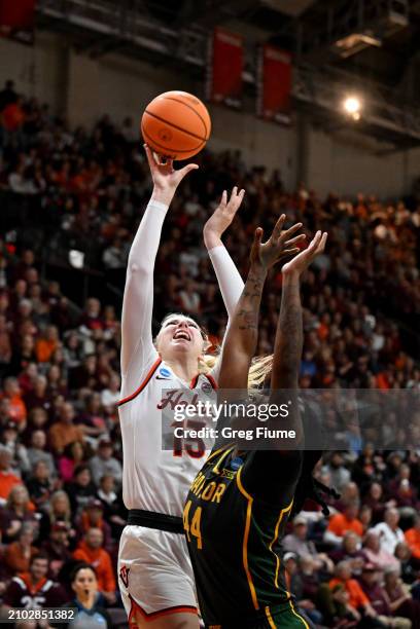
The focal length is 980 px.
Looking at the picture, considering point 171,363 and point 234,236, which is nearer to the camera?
point 171,363

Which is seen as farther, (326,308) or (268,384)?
(326,308)

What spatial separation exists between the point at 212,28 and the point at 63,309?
972 cm

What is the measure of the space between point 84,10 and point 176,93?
14415 mm

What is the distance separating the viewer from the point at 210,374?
421cm

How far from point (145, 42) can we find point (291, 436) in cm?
1740

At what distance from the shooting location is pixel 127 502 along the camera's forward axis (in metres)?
4.04

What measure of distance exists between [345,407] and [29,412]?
5.32m

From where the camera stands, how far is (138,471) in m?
3.99

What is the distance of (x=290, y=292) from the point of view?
9.61 feet

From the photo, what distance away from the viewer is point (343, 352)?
53.7ft

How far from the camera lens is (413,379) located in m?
16.9

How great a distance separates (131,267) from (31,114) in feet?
43.5

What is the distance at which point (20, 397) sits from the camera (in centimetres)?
1048

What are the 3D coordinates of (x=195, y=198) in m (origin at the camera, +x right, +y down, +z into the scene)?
(-0.27, -2.13, 17.95)

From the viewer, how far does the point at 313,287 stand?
18000 mm

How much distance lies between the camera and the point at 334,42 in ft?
69.1

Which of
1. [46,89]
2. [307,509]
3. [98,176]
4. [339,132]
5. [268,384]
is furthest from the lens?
[339,132]

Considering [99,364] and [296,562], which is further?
[99,364]

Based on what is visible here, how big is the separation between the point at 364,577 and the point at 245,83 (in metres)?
13.0

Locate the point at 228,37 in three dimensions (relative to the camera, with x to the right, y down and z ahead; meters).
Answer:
(0.35, -5.36, 18.84)

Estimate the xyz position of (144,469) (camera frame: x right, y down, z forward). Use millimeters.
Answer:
(-267, 633, 3984)

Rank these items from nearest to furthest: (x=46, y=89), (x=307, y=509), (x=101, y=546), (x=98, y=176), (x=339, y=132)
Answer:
(x=101, y=546) → (x=307, y=509) → (x=98, y=176) → (x=46, y=89) → (x=339, y=132)
